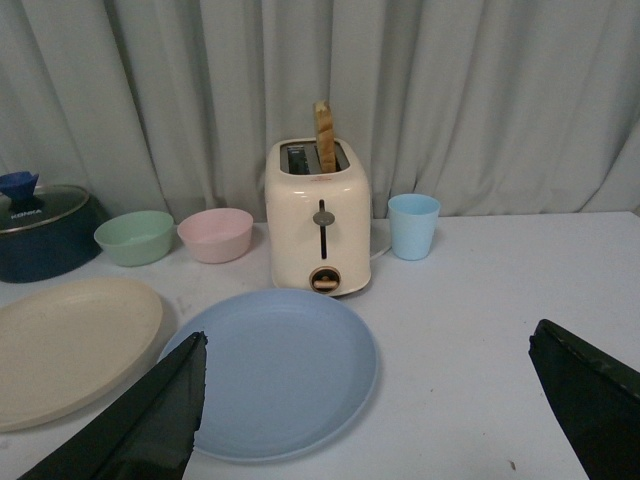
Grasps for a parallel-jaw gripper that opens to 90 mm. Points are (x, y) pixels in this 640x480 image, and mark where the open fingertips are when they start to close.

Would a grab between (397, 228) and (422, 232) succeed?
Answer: No

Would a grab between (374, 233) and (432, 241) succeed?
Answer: No

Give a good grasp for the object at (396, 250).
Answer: [[385, 229], [442, 230]]

